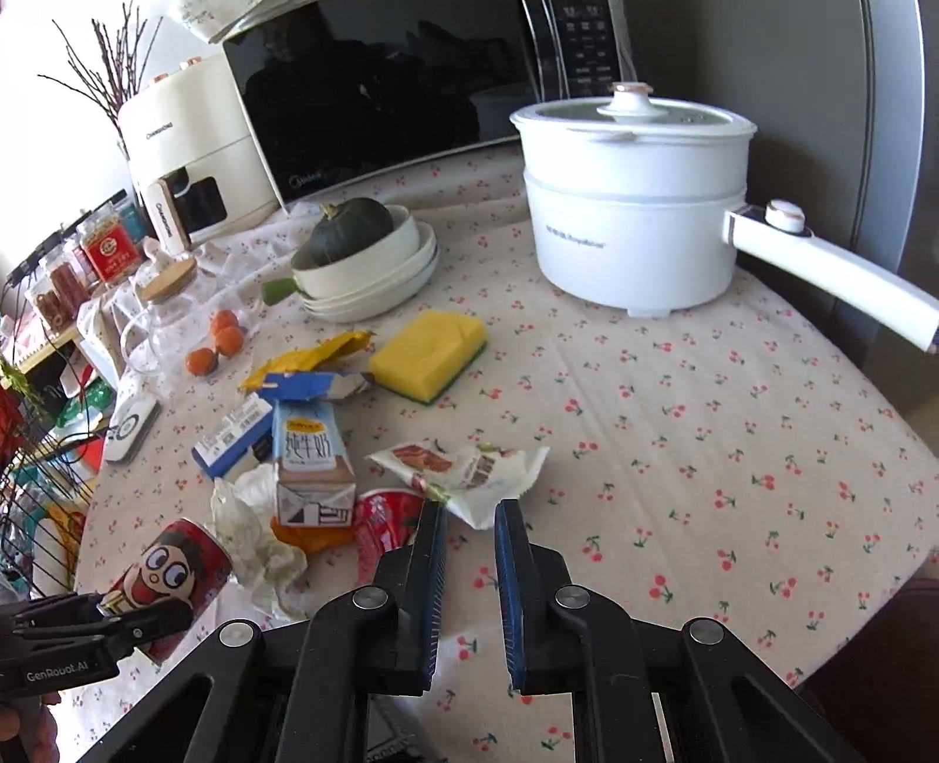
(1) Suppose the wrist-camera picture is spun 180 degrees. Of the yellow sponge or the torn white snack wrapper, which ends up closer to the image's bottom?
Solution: the yellow sponge
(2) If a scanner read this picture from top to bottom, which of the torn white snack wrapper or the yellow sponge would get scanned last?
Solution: the torn white snack wrapper
